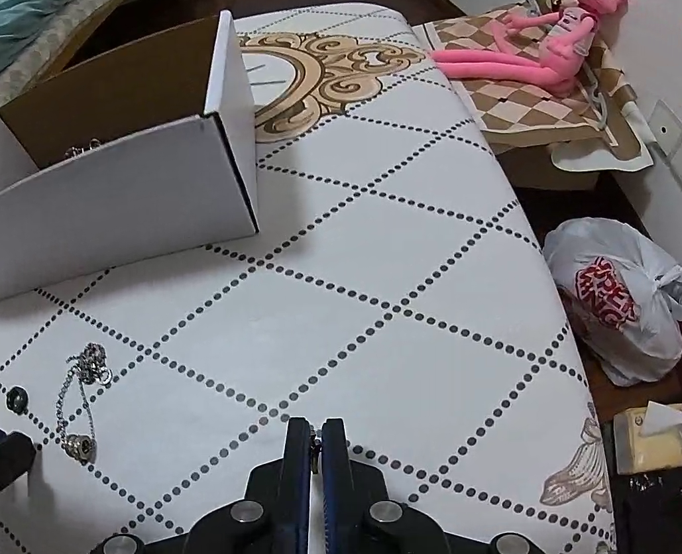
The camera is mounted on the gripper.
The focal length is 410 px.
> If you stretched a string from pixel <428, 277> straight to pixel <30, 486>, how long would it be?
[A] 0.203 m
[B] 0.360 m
[A] 0.203 m
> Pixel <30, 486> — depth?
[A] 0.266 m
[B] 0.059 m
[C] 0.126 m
[C] 0.126 m
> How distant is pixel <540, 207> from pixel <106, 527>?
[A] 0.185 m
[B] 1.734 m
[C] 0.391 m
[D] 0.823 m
[D] 0.823 m
